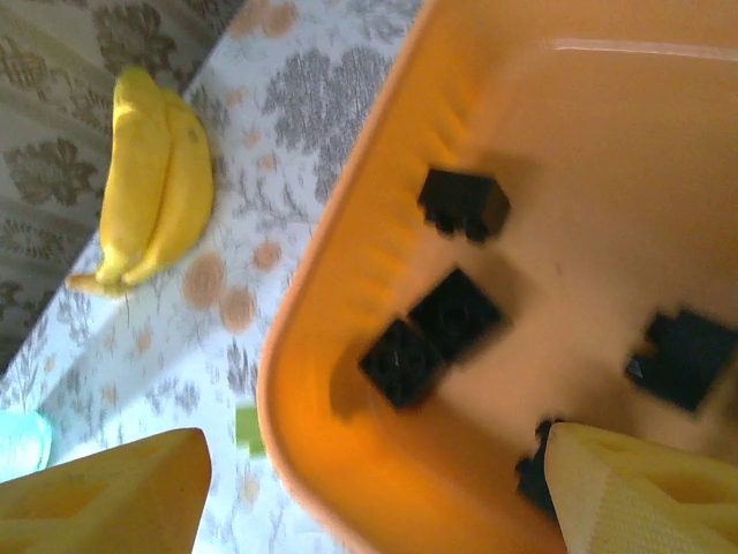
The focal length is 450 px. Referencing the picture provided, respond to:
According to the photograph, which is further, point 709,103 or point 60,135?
point 60,135

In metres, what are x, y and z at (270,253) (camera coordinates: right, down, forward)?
(-0.064, -0.015, 0.284)

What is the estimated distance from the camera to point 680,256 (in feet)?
0.57

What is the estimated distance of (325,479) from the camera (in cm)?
17.0

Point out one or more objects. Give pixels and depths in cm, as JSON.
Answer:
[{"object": "orange tub", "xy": [346, 218], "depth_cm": 18.8}]

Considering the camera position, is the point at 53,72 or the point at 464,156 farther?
the point at 53,72

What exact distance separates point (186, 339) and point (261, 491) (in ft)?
0.37

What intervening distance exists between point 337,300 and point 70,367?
27.9cm

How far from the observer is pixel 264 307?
0.28 meters

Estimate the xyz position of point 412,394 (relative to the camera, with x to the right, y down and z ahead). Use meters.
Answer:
(0.017, 0.050, 0.193)

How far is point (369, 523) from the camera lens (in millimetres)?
157

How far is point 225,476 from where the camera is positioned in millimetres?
259

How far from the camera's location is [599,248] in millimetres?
190

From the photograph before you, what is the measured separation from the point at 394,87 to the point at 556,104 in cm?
8.4

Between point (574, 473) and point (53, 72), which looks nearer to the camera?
point (574, 473)

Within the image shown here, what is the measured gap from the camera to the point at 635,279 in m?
0.18

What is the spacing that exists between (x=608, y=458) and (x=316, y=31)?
1.062 feet

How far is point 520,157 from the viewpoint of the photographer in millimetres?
217
